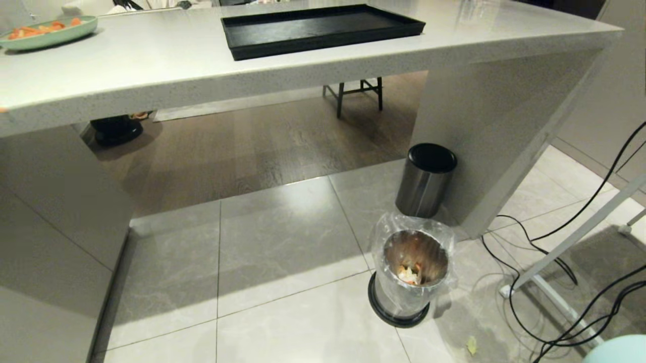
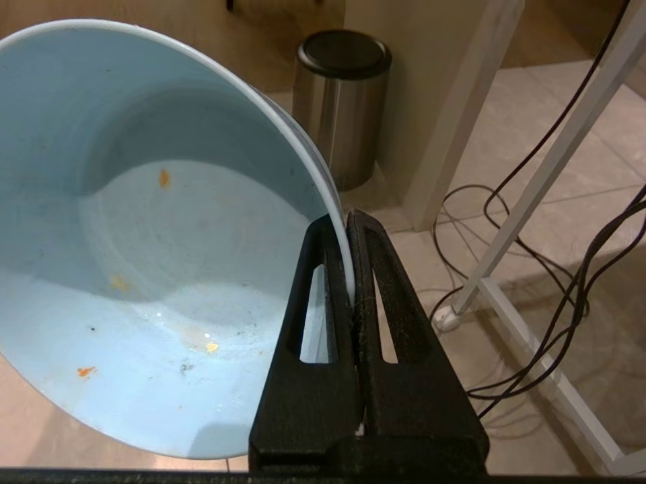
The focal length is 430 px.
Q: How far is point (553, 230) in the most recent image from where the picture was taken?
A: 1.063m
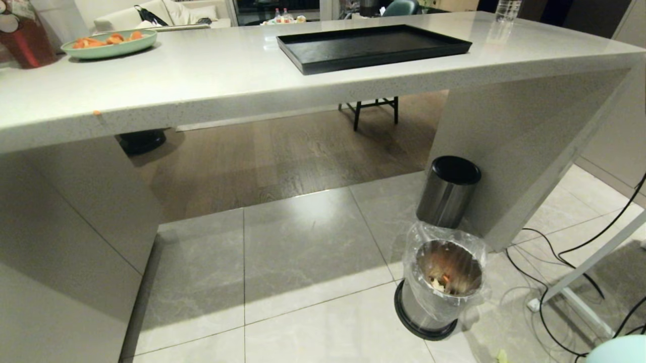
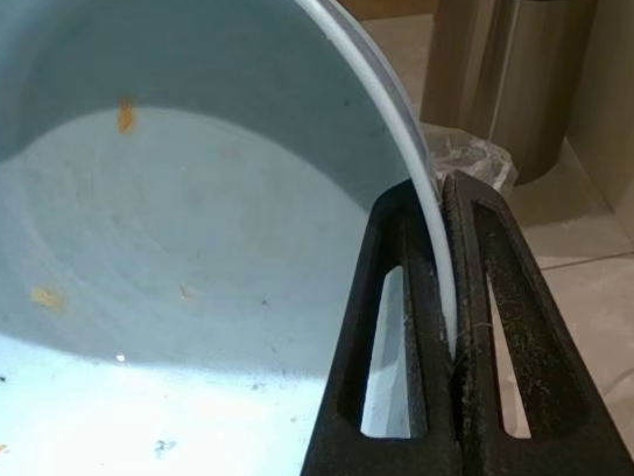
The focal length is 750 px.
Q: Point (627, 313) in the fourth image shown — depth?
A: 0.922m
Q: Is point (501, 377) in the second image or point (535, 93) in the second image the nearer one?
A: point (501, 377) in the second image
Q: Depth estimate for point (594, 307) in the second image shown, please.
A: 0.943m
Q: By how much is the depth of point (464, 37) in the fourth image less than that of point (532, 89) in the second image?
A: 0.529m
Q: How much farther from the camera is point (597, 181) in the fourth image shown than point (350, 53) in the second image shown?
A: 0.145m
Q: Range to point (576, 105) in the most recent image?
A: 1.083m
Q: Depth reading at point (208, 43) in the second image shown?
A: 1.580m
